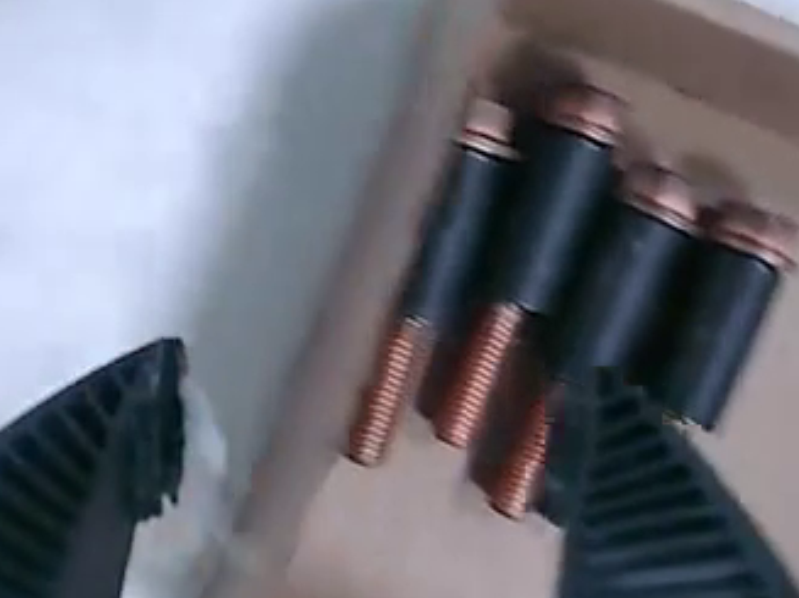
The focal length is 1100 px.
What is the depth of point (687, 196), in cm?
20.5
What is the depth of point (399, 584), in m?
0.222
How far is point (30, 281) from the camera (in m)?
0.214
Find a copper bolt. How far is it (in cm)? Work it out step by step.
Pixel: (409, 350)
Endpoints: (358, 461), (421, 323)
Size in the image = sqrt((421 - 358)^2 + (461 - 323)^2) = 152 px
Actual size ≈ 2.9 cm
Depth = focal length * actual size / size in the image = 1100 * 2.9 / 152 = 21.0 cm
